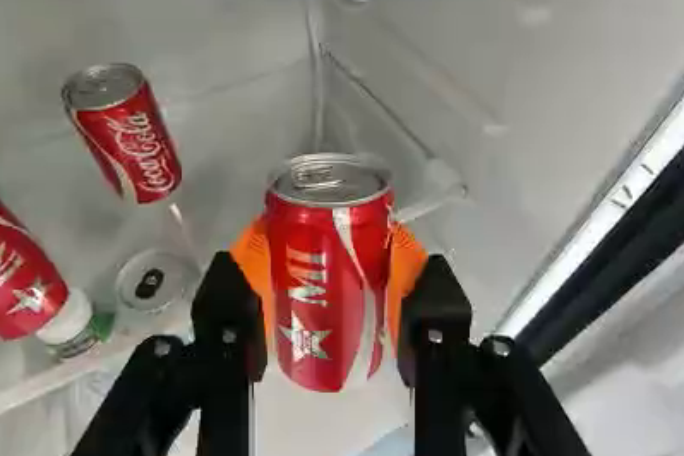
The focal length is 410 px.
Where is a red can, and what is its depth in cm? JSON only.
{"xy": [328, 199], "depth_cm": 13.2}
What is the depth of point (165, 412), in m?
0.113
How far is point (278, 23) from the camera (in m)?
0.459
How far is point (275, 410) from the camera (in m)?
0.565
